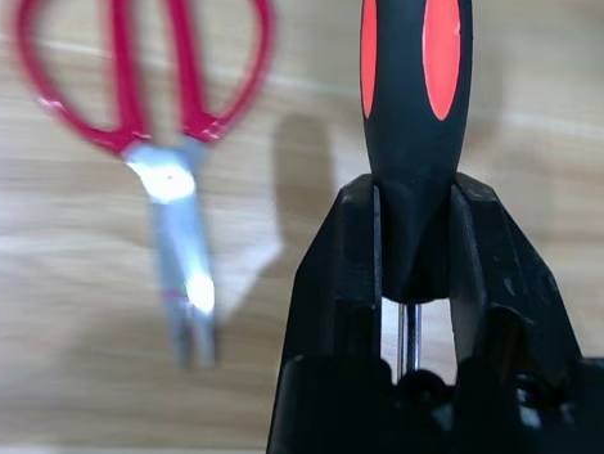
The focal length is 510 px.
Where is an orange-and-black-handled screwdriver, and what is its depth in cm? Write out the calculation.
Location: (418, 27)
Opposite edges: (363, 104), (467, 104)
Size in the image = 467 - 363 = 104 px
Real size ≈ 2.4 cm
Distance = focal length * real size / size in the image = 510 * 2.4 / 104 = 11.8 cm
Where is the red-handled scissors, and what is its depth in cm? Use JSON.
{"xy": [166, 170], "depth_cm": 19.0}
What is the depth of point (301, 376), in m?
0.062
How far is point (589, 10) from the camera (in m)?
0.262
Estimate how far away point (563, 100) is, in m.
0.241
